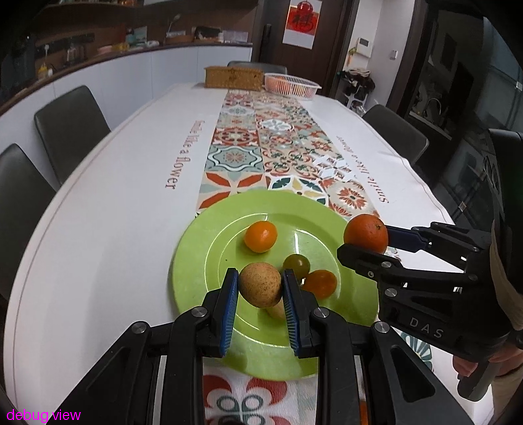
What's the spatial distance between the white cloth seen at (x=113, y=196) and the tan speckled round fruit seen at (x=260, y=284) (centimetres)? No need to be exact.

28 cm or so.

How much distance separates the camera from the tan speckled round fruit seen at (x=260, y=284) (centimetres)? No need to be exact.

Around 10 cm.

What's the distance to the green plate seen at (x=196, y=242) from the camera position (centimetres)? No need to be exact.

20 cm, roughly.

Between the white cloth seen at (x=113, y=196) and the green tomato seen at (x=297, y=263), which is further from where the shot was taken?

The white cloth.

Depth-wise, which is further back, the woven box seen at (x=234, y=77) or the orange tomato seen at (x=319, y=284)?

The woven box is further.

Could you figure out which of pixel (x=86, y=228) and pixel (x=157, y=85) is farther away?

Pixel (x=157, y=85), by depth.

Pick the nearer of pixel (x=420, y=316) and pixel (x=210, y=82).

Pixel (x=420, y=316) is closer.

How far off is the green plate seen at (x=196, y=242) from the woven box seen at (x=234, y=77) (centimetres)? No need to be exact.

About 81 cm apart.

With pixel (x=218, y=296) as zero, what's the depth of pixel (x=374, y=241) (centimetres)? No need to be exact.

Estimated 5 cm.

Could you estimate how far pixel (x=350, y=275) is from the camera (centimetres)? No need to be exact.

It's 20 cm away.

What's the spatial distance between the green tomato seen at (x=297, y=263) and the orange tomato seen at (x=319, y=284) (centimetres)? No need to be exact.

It comes to 3 cm.

